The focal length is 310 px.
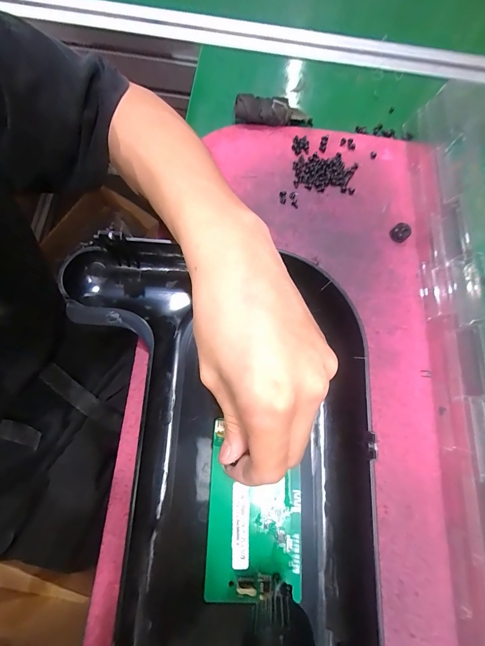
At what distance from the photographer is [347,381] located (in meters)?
0.219

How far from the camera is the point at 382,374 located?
0.235 meters

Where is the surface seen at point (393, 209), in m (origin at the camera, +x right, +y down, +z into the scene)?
(0.133, -0.100, 0.270)

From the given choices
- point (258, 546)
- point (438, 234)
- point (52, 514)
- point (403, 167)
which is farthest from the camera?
point (52, 514)

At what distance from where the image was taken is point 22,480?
1.135ft

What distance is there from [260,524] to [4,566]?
0.755 metres

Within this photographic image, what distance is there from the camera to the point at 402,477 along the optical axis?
21.8 centimetres

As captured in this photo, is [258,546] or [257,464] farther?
[258,546]

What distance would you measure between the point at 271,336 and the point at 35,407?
1.155ft

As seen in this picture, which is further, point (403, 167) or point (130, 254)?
point (403, 167)

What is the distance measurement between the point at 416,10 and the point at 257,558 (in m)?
0.716

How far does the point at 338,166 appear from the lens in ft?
0.900

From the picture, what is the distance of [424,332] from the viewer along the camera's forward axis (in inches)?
9.71

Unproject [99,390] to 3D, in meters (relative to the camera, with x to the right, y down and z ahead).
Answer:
(-0.185, 0.087, 0.398)

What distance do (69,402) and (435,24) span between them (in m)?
0.809

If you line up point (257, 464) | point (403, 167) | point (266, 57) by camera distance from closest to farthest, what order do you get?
point (257, 464)
point (403, 167)
point (266, 57)

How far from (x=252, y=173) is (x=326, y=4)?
0.504m

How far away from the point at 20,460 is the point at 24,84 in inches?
14.33

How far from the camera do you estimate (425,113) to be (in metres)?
0.278

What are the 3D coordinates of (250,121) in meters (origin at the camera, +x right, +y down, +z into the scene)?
(0.007, -0.189, 0.286)

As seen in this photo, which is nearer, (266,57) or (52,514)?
(266,57)

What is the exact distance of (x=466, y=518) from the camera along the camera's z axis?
0.674 feet

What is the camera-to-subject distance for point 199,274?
161 millimetres
